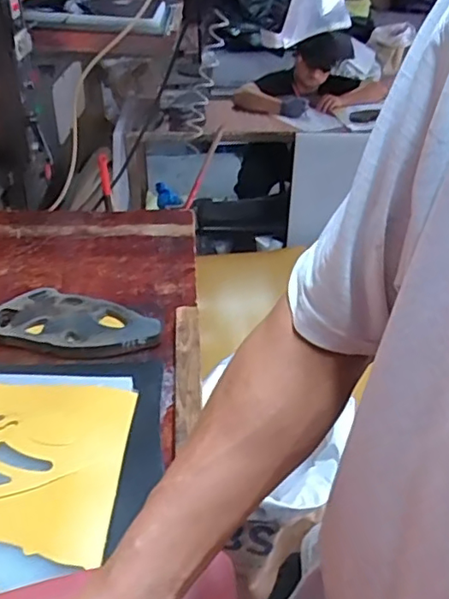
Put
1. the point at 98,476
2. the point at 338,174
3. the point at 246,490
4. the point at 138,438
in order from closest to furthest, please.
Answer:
1. the point at 246,490
2. the point at 98,476
3. the point at 138,438
4. the point at 338,174

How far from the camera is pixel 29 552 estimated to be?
0.522 metres

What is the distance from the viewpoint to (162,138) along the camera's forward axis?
2224 mm

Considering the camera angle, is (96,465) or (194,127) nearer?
(96,465)

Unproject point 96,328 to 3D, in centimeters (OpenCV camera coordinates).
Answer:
(-17.8, 3.9, 81.1)

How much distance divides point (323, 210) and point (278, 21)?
2.154ft

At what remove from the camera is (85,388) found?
0.684m

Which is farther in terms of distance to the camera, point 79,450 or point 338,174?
point 338,174

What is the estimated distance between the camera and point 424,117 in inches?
11.51

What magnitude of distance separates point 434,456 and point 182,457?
180 mm

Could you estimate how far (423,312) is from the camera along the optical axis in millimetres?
295

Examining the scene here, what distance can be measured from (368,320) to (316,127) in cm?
202.8

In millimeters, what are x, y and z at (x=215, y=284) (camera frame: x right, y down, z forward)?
(-31, -52, 1933)

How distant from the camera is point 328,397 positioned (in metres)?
0.408

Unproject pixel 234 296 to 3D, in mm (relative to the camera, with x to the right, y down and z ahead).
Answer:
(35, -11, 1901)

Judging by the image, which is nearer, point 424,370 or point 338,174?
point 424,370

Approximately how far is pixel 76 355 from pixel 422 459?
0.565 meters

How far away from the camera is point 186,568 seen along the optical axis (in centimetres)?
37.6

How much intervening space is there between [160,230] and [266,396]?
73.3 centimetres

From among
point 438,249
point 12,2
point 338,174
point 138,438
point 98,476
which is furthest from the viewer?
point 338,174

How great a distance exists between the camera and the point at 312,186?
6.756 ft

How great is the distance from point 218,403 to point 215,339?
1372 mm

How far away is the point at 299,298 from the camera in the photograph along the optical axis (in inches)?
15.95
